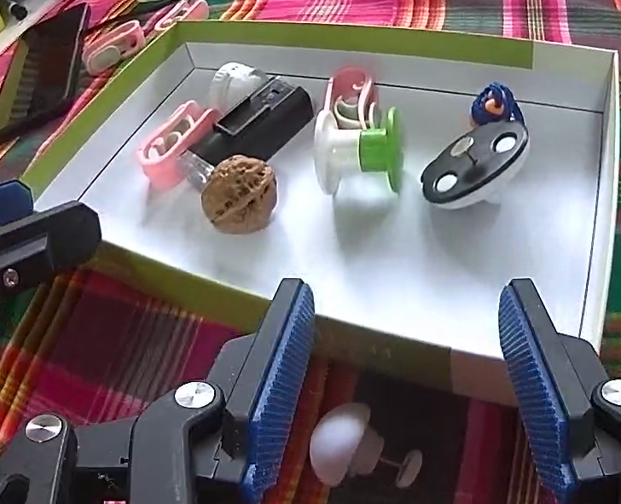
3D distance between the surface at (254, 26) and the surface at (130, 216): 118mm
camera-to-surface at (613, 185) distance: 144mm
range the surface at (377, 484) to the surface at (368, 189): 118mm
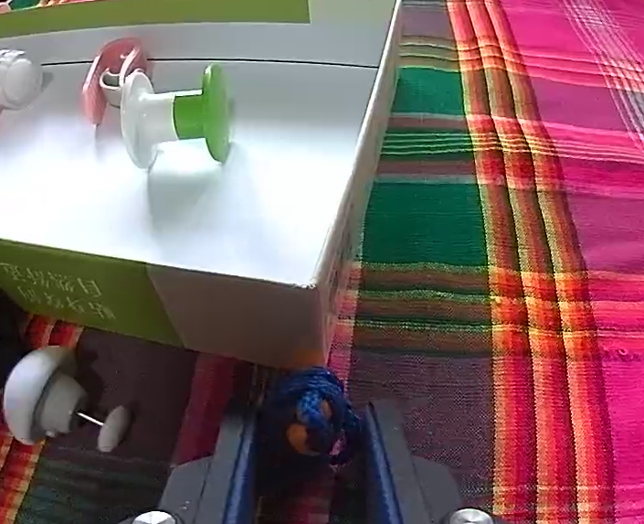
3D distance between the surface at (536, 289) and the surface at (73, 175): 166mm
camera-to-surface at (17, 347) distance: 140mm
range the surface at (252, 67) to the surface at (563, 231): 146mm
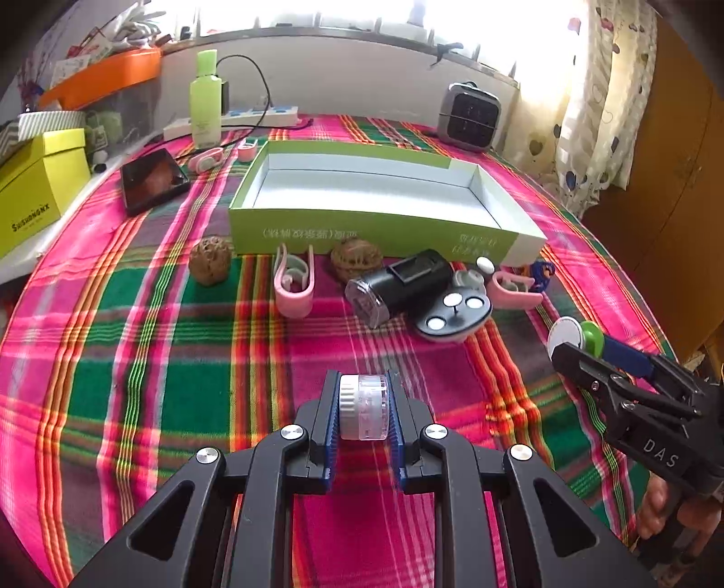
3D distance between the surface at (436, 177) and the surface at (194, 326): 287mm
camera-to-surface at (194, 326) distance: 135mm
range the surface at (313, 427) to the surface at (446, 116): 544mm
